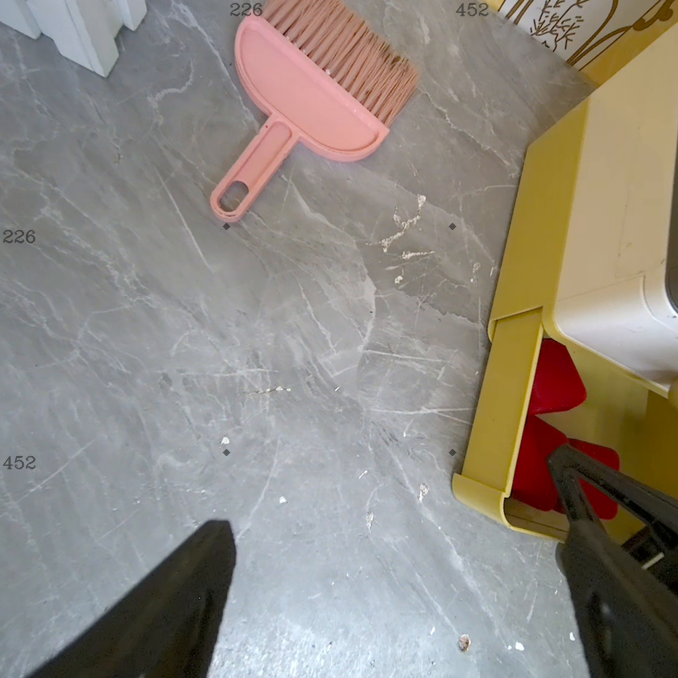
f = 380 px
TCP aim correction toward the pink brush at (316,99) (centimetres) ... 5.7 to the left; 10.3 up
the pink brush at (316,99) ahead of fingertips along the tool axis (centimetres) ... 26.0
